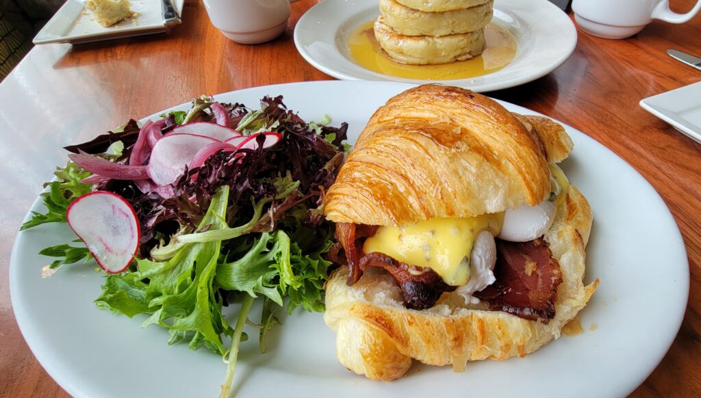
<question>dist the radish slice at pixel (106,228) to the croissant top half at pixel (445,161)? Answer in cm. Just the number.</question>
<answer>17.6</answer>
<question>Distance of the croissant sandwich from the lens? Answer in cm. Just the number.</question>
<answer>25.1</answer>
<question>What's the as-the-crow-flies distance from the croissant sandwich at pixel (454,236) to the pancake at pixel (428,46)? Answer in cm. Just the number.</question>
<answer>26.3</answer>
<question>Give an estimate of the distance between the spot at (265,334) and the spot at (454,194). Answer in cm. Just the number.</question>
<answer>11.0</answer>
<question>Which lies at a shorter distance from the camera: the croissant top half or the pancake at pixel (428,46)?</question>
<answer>croissant top half</answer>
